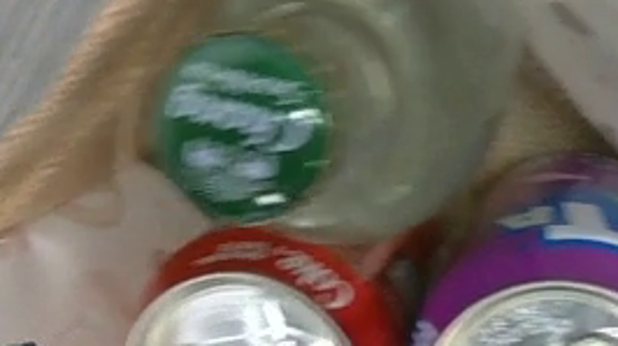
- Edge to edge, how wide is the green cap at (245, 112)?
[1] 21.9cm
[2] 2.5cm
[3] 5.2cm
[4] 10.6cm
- [2] 2.5cm
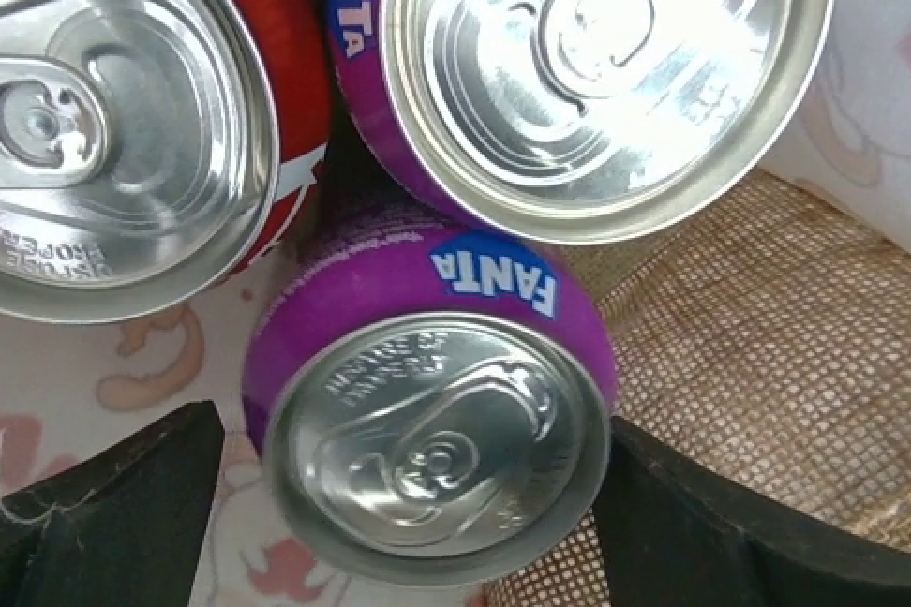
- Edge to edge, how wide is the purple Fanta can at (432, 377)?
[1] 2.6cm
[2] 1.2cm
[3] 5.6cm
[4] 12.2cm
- [3] 5.6cm
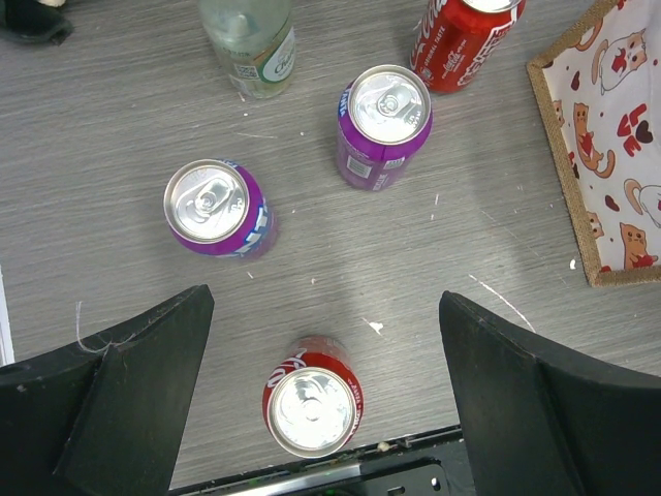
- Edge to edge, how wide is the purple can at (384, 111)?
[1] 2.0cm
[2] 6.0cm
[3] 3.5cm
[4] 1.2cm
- [2] 6.0cm
